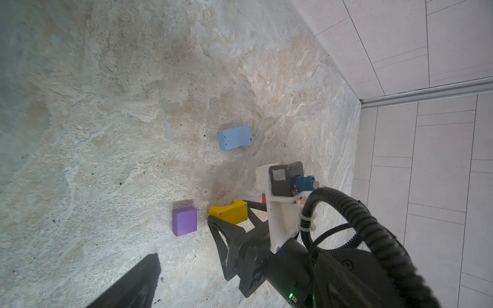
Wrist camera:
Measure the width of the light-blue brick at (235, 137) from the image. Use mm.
29mm, roughly.
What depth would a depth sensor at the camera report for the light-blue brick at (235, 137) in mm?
The depth is 276mm.
